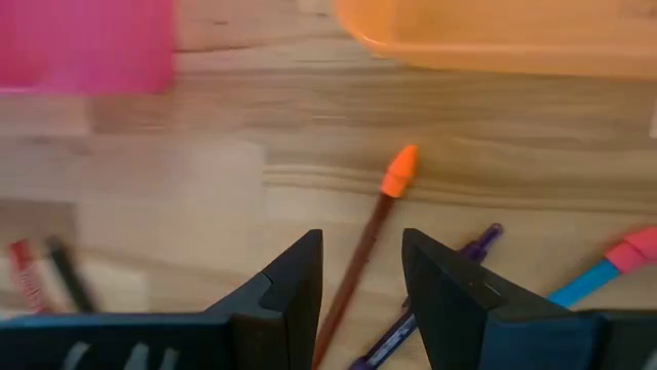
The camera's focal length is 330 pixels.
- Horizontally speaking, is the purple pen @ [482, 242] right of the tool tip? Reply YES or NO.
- YES.
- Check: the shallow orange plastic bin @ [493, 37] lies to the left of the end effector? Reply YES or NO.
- NO.
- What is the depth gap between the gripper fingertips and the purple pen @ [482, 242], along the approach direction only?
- Approximately 1.6 inches.
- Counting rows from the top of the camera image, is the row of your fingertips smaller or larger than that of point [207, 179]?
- Larger.
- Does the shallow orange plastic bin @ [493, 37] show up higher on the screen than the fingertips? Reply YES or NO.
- YES.
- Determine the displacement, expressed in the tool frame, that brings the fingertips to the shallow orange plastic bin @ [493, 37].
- Right by 2.3 inches; up by 2.6 inches; forward by 2.4 inches.
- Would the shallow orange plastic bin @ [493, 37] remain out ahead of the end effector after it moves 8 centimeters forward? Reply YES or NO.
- NO.
